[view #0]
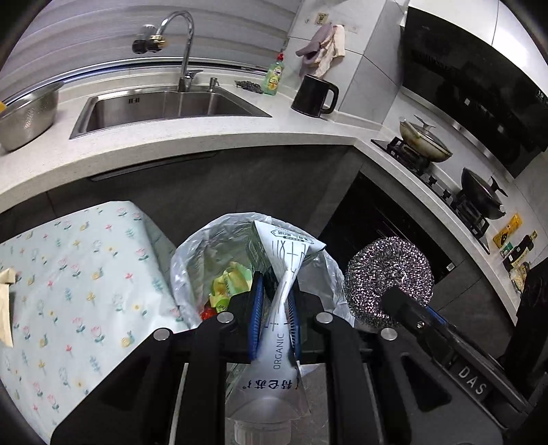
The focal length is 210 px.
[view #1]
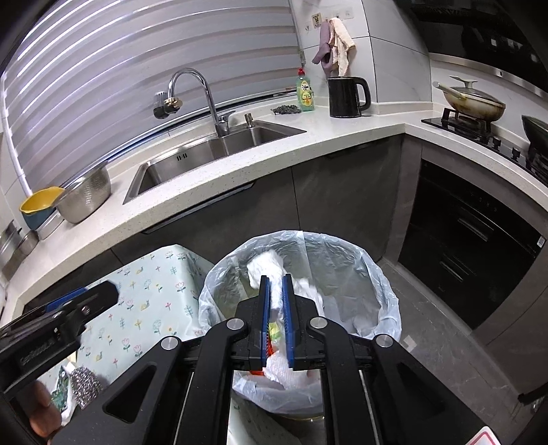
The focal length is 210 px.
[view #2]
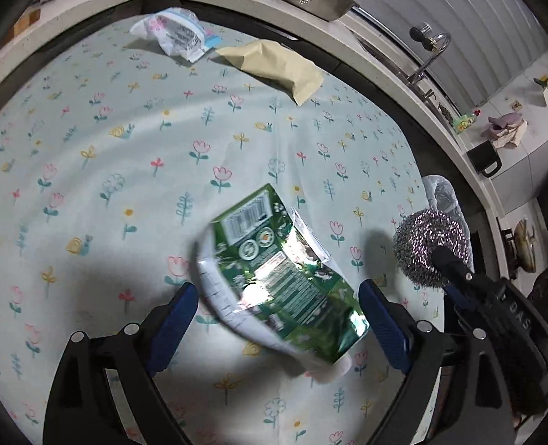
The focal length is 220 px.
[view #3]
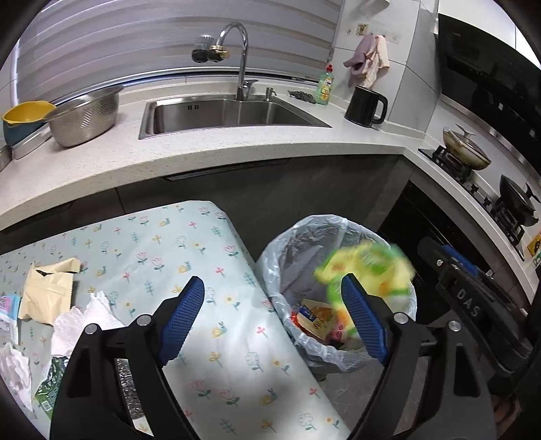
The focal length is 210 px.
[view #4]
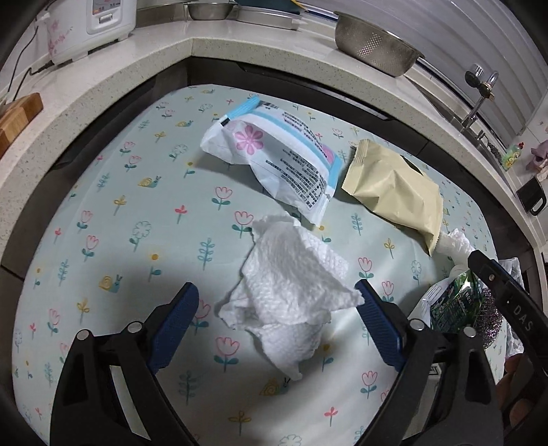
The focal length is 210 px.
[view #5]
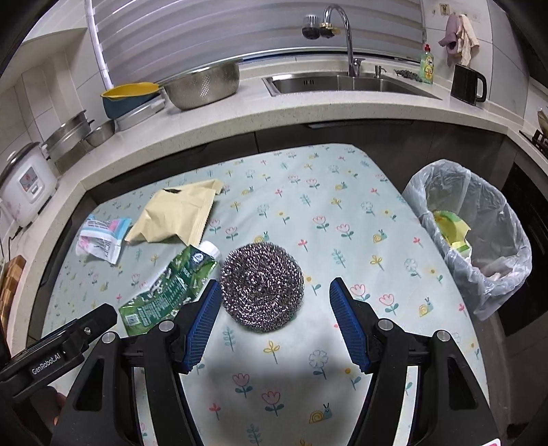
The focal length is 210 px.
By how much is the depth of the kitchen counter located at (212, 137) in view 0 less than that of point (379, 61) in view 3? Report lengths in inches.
9.3 inches.
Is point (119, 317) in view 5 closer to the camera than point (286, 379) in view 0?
No.
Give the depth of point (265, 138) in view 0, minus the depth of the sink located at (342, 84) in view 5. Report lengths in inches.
-8.5 inches.
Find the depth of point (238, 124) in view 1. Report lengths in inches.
34.9 inches.
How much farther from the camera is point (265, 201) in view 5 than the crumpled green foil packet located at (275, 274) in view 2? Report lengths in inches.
6.8 inches.
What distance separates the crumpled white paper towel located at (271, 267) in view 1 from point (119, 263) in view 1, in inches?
19.6 inches.
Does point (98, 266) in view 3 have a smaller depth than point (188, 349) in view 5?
No.
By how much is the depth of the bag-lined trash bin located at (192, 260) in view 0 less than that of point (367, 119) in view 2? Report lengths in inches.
2.8 inches.
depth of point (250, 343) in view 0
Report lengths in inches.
2.7 inches.
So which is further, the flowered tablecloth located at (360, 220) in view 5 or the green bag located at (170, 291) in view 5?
The flowered tablecloth.
